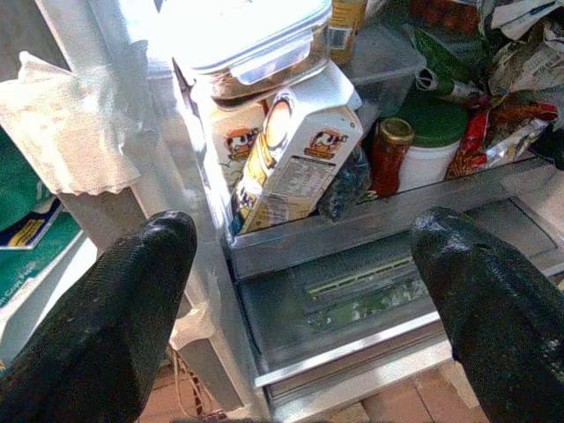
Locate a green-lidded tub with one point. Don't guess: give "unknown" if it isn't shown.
(436, 132)
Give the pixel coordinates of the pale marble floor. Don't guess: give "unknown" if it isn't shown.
unknown
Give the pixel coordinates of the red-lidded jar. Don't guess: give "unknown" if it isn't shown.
(388, 154)
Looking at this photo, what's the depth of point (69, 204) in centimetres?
12.0 cm.
